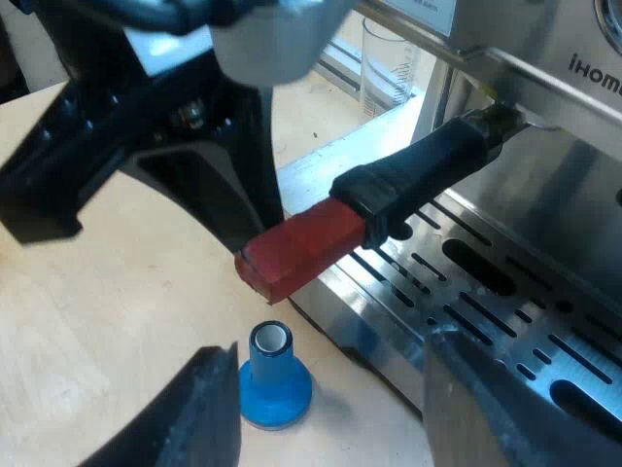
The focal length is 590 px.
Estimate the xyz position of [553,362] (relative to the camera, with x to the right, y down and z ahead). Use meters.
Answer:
(0.135, 0.068, 0.347)

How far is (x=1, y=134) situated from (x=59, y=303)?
8.45 inches

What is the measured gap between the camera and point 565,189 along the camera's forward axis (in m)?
0.36

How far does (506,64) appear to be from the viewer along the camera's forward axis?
0.722 ft

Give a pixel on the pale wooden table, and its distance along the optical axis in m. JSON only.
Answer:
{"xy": [116, 310], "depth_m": 0.428}

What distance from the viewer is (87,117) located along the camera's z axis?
164 millimetres

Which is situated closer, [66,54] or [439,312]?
[66,54]

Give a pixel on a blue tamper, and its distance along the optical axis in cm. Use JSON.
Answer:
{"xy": [272, 384], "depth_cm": 35.6}

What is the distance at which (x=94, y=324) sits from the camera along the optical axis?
1.377 feet

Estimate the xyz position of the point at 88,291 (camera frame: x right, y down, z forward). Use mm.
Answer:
(-169, 34, 438)

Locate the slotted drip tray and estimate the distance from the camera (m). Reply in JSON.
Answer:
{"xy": [505, 291], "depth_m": 0.380}

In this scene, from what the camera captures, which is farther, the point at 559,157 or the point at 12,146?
the point at 12,146

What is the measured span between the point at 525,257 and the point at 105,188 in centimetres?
34.3

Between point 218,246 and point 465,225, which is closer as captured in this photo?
point 465,225

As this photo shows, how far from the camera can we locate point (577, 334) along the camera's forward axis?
14.15 inches

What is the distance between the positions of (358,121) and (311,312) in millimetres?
242

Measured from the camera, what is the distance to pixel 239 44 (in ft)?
0.50

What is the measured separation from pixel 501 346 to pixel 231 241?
0.19 m

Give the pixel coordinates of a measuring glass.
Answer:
(390, 62)

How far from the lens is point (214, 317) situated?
427 mm

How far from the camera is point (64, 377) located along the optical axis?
392 mm
